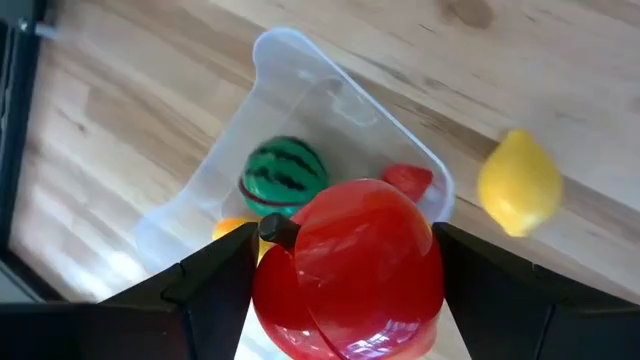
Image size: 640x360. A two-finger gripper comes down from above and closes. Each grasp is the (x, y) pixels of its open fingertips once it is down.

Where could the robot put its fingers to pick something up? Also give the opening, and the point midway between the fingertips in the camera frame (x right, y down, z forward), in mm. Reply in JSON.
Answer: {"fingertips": [[472, 221], [557, 136]], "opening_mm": 72, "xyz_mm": [121, -1, 205]}

